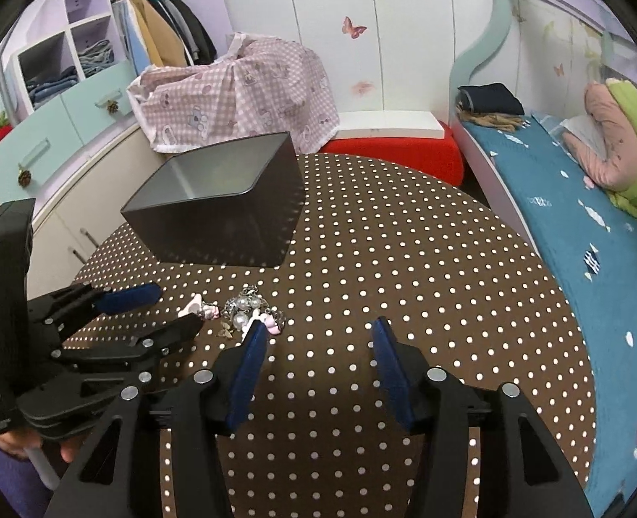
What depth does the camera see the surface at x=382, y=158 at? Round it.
Around 113 centimeters.

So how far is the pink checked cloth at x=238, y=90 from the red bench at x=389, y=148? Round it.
Close to 74 centimeters.

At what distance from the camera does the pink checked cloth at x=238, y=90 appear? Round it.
It's roughly 60 centimeters from the lens.

